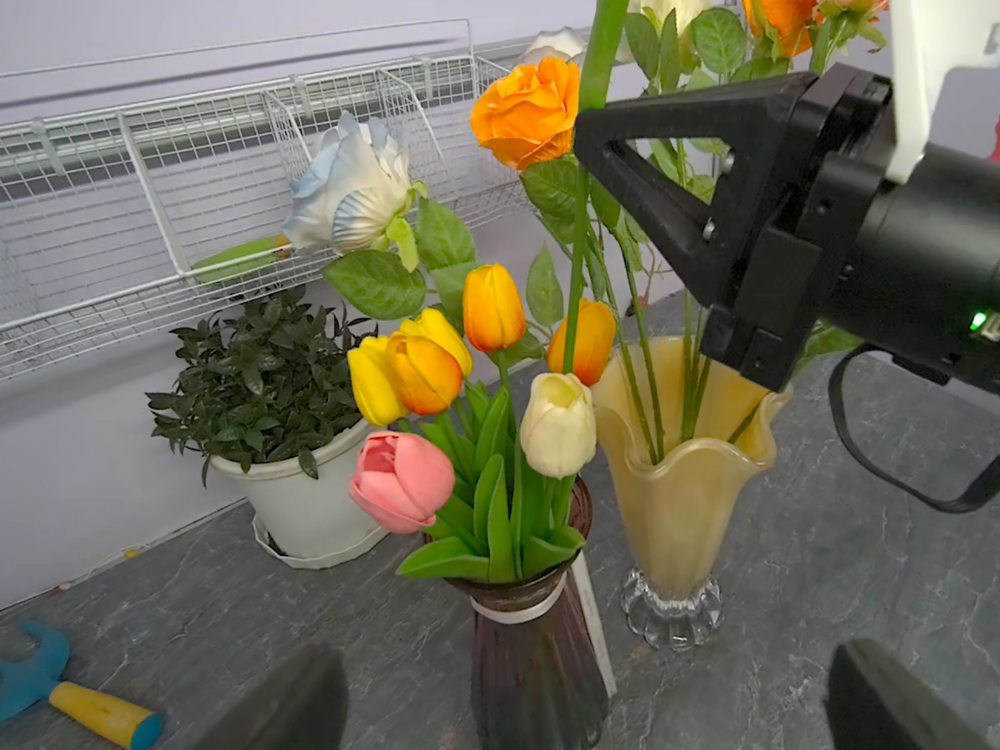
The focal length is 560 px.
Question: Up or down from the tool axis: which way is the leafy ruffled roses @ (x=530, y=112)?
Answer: Up.

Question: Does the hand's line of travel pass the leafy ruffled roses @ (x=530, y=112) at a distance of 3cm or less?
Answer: No.

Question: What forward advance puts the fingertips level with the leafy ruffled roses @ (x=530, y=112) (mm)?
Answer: 308mm.

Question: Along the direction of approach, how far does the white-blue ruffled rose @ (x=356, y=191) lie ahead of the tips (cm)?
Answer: 24.3cm.

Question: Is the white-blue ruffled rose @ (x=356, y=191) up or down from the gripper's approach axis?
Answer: Up.

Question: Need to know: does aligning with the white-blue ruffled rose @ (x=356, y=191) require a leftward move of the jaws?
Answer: Yes.

